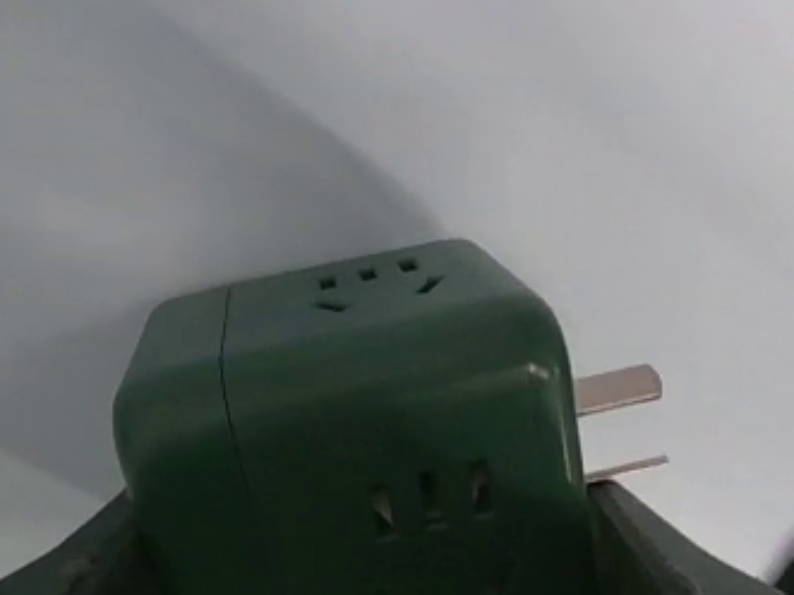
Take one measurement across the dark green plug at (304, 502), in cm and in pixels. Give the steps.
True size ≈ 5.5 cm
Edge pixels: (145, 538), (576, 442)
Size in pixels = √((576 - 145)² + (538 - 442)²) = 442 px
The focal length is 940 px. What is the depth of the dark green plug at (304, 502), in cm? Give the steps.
Depth = focal length × true size / size in pixels = 940 × 5.5 / 442 = 11.7 cm
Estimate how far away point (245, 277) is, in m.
0.17
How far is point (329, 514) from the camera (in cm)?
11.6
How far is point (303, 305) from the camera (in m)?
0.14
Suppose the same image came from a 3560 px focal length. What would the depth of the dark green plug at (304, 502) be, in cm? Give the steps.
Depth = focal length × true size / size in pixels = 3560 × 5.5 / 442 = 44.3 cm
